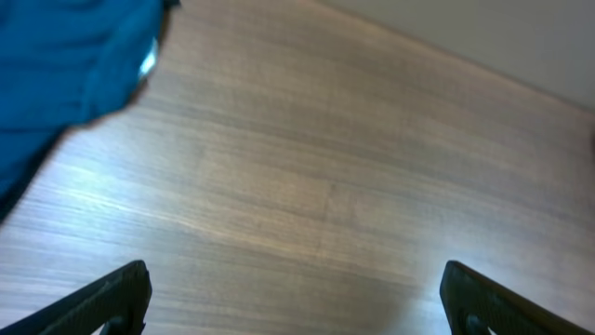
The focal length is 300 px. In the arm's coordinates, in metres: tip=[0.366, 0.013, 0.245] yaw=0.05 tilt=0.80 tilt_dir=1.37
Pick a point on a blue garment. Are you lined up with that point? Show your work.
Blue garment: pixel (77, 42)
Spot straight below the gripper: (238, 267)
Gap right in the image ≈ -0.189 m
Gap up in the image ≈ 0.228 m
Image right, in the arm's axes = (cos(yaw), sin(yaw)) = (cos(0.05), sin(0.05)) = (0.999, 0.050)
Image up, in the arm's axes = (-sin(yaw), cos(yaw)) = (-0.050, 0.999)
Move = gap right × image right + gap up × image up = -0.189 × (0.999, 0.050) + 0.228 × (-0.050, 0.999) = (-0.200, 0.218) m
New position = tip + move = (0.366, 0.013) + (-0.200, 0.218) = (0.166, 0.231) m
Length of the move = √((-0.200)² + 0.218²) = 0.296 m
Lined up (within 0.02 m)? 0.296 ≥ 0.02, so no
